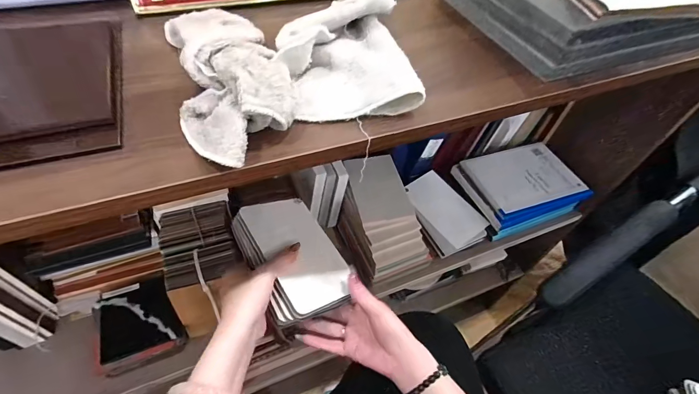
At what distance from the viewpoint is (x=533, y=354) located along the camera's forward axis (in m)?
0.706

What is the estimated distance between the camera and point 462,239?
61.5cm

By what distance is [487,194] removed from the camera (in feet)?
2.096

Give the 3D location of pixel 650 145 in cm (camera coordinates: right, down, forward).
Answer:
(50.9, -8.8, 59.4)

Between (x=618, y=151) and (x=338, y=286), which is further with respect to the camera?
(x=618, y=151)

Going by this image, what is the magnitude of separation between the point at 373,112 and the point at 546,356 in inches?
26.24

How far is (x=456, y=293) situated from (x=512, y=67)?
0.671 metres

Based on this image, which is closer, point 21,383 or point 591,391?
point 21,383

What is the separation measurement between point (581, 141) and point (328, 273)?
596 millimetres

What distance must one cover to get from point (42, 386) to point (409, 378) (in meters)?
0.618

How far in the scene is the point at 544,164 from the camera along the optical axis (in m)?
0.689

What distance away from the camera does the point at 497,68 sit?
1.187 ft

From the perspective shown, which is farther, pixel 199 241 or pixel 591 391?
pixel 591 391

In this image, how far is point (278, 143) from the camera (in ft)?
0.884

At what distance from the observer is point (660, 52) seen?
0.372 metres

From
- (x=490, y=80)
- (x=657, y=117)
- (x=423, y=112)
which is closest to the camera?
(x=423, y=112)

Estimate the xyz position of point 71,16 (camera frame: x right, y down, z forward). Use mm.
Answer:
(-285, -185, 360)

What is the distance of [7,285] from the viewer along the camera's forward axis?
1.412 ft

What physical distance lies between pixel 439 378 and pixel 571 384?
445mm

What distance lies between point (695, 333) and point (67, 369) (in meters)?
1.093

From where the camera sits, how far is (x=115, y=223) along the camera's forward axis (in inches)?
18.95

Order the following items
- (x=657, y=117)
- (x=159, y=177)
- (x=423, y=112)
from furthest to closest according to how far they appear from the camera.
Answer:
1. (x=657, y=117)
2. (x=423, y=112)
3. (x=159, y=177)

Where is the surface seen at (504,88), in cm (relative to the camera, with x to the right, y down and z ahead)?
(14.8, -10.3, 33.5)
